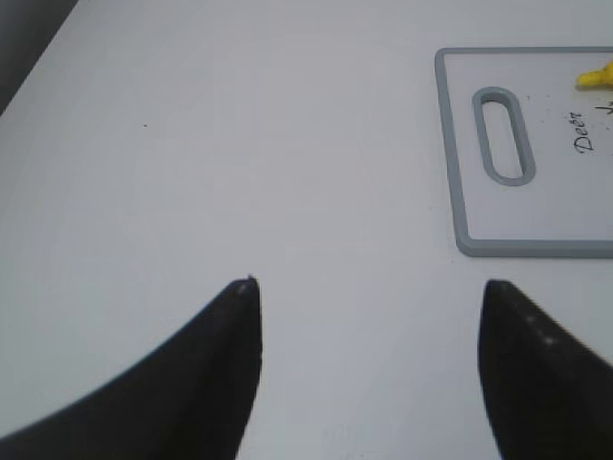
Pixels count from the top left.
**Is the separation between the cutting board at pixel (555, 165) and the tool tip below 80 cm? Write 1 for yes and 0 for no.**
1

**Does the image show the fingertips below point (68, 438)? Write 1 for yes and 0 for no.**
0

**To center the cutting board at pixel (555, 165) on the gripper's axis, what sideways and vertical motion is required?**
right: 15.1 cm / down: 7.1 cm

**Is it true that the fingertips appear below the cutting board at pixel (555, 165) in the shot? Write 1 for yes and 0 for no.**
1

